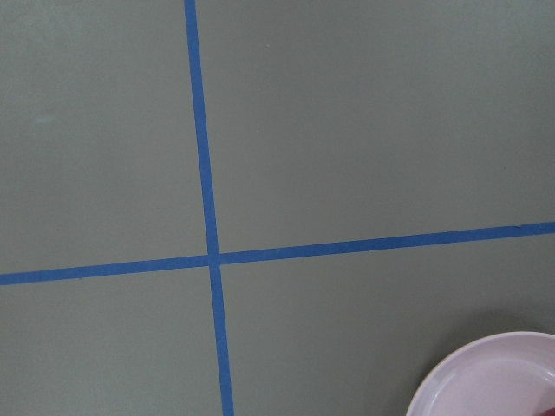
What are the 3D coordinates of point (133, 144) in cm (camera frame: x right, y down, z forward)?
(-13.3, -6.0, 37.1)

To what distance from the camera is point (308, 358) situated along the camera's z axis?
36.1 cm

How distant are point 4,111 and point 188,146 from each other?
0.179 m

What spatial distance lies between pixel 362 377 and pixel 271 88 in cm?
27.2

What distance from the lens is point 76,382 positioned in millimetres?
371

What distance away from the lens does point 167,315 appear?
368 mm

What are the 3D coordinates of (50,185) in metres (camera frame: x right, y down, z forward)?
(-0.211, -0.022, 0.374)

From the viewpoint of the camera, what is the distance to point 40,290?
0.374 meters

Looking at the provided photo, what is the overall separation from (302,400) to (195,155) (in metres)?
0.242

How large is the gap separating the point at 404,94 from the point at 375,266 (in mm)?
156

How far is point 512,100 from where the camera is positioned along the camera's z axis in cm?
35.5

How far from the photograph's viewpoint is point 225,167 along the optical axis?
14.43 inches

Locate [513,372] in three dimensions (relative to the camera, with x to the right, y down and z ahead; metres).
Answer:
(0.203, 0.140, 0.345)

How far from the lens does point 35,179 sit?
1.231ft

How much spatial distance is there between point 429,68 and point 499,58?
6.1cm

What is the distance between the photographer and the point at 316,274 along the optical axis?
1.186ft

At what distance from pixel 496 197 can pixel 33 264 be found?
426mm

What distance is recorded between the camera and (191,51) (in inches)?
14.55
